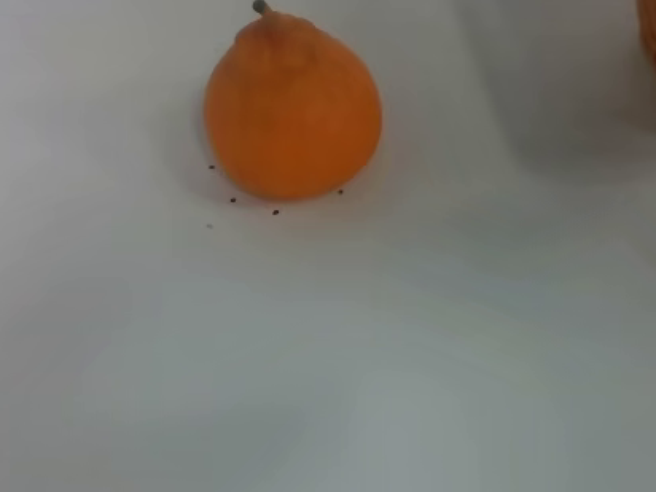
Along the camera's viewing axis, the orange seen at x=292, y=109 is 42.4 cm out.
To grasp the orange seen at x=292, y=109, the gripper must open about 8.0 cm.
